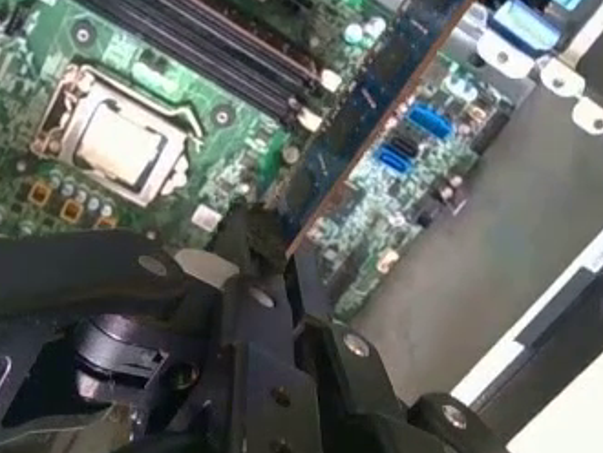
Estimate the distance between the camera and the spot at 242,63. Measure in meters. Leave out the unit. 0.340
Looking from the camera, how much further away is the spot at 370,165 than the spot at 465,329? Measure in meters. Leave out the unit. 0.063
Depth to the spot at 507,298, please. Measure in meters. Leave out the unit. 0.292
